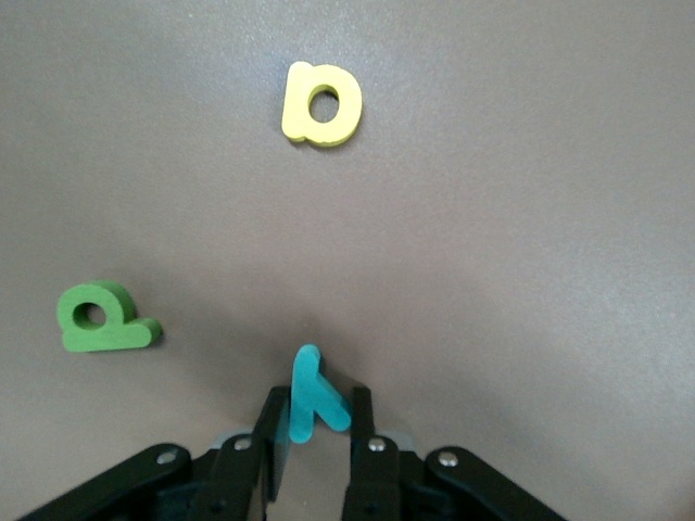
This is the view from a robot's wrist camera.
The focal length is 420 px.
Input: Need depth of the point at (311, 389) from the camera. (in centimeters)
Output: 14 centimeters
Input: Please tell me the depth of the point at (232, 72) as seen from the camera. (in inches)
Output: 6 inches
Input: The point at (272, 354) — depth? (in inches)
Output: 6 inches
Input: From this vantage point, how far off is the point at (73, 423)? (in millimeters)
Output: 160 millimeters
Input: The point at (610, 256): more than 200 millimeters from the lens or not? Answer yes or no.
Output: no
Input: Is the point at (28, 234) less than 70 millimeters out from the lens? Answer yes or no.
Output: no
